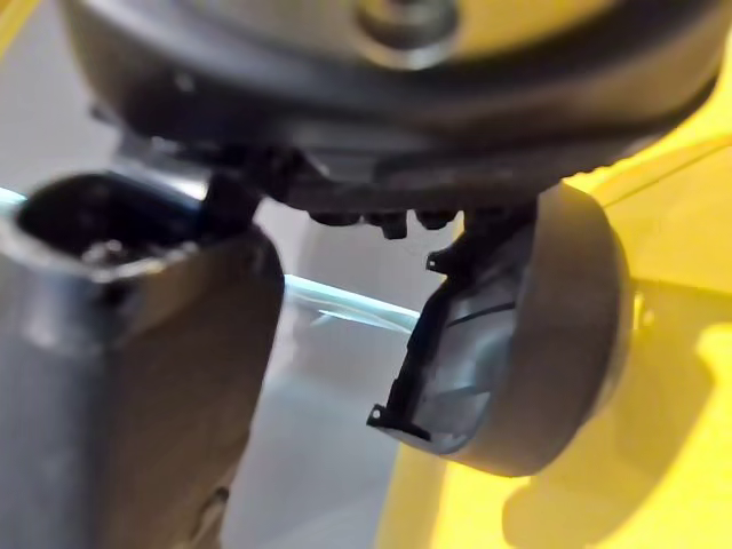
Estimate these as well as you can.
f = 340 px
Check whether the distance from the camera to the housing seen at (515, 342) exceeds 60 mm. yep
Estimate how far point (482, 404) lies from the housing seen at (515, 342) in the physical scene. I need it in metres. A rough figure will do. ~0.06 m
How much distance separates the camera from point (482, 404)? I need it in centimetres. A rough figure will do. ~15 cm
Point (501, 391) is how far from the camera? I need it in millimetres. ~101 mm
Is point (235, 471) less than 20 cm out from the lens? yep
